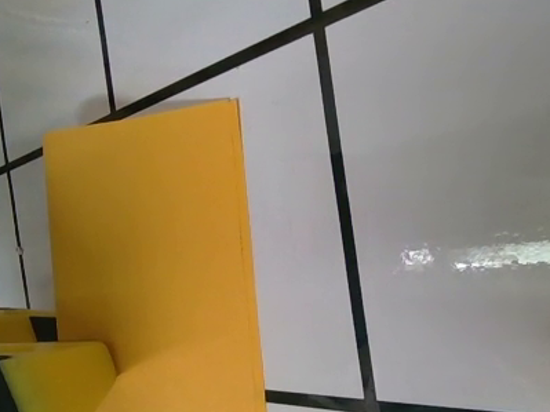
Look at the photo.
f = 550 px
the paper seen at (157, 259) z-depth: 18.9 centimetres
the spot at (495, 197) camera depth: 11.1 centimetres
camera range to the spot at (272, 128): 15.6 centimetres
